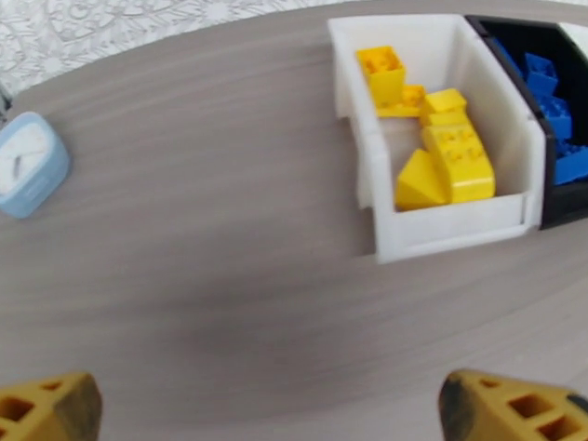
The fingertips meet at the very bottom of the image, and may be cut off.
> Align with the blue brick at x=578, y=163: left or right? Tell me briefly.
Right for the blue brick at x=578, y=163.
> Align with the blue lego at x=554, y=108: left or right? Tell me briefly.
Right for the blue lego at x=554, y=108.
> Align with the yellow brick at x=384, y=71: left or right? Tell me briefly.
Right for the yellow brick at x=384, y=71.
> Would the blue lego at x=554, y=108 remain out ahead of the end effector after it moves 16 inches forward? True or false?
False.
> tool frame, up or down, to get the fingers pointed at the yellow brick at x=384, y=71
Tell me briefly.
You'd move up.
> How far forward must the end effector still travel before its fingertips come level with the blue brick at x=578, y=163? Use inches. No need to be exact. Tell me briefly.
6 inches more.
